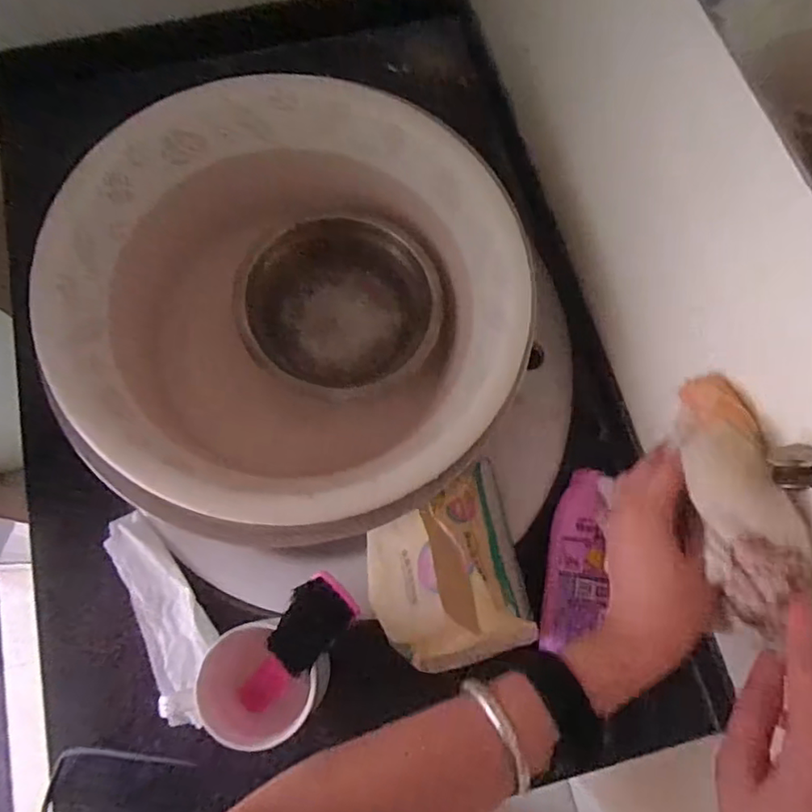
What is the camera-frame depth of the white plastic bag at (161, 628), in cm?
49.1
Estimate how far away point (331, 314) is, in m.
0.50
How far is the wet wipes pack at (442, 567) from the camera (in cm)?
46.8
